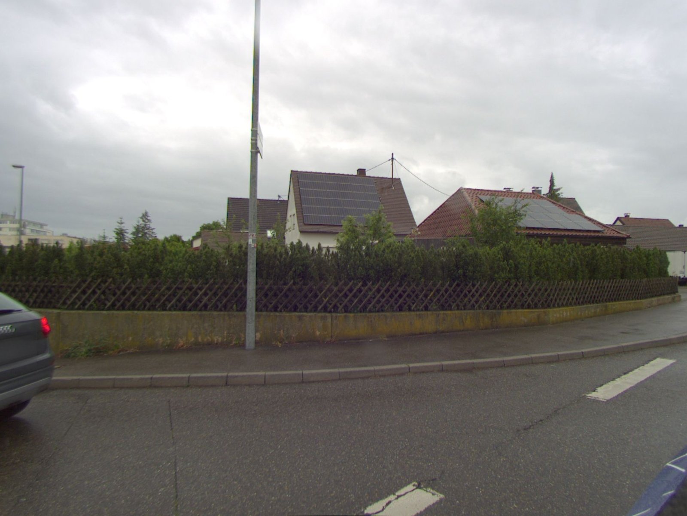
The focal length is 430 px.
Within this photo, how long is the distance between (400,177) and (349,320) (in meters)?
29.6

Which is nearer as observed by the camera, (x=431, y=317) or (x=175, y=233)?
(x=431, y=317)

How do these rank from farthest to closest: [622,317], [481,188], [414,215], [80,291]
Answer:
1. [414,215]
2. [481,188]
3. [622,317]
4. [80,291]

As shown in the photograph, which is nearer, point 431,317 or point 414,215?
point 431,317

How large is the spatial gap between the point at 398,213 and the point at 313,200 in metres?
6.73

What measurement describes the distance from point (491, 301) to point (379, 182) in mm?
26672

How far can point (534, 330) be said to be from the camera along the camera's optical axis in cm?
883

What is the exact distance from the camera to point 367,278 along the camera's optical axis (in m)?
8.29

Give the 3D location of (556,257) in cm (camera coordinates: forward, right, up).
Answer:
(1040, 515, 1)

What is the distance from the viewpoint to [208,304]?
8.03 m

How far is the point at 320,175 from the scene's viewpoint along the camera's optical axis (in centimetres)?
3372

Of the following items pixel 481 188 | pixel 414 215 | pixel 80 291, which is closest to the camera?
pixel 80 291

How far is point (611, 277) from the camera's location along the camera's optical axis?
37.9 feet

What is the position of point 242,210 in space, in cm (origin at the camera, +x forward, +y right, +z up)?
(5176, -1234, 556)

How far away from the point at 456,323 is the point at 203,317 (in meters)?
4.90

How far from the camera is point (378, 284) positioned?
26.8 feet

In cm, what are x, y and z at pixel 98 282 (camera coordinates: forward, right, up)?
(784, -454, -44)

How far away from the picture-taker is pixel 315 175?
33.6 metres

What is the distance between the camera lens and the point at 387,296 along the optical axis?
8.18m

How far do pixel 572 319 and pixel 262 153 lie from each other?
7752 millimetres

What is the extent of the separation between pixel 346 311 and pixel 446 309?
6.86 ft

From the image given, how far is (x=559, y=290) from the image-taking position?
31.9ft

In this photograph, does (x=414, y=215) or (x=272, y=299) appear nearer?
(x=272, y=299)
